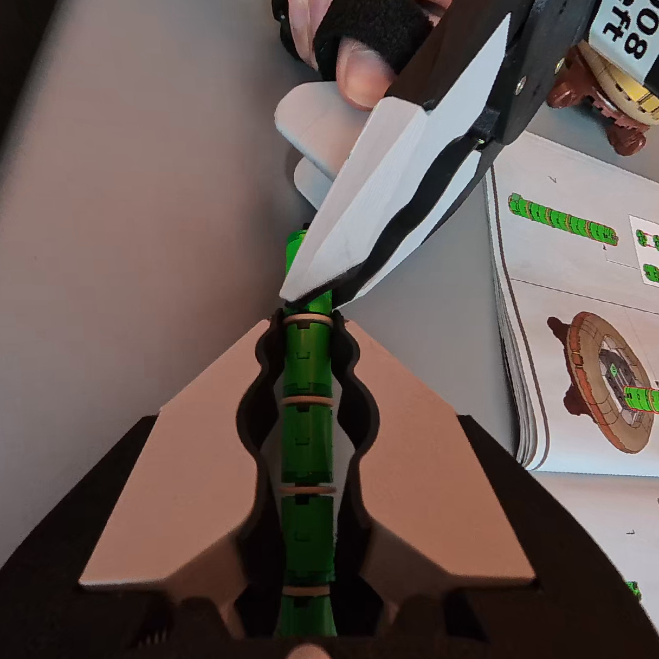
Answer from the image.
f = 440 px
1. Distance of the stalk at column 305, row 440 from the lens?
Roughly 131 mm.
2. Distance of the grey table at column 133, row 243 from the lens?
Roughly 155 mm.
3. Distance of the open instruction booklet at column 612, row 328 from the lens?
Roughly 237 mm.
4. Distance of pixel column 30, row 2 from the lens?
Roughly 159 mm.
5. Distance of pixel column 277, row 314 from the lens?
Roughly 139 mm.
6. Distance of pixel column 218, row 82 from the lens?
Roughly 194 mm.
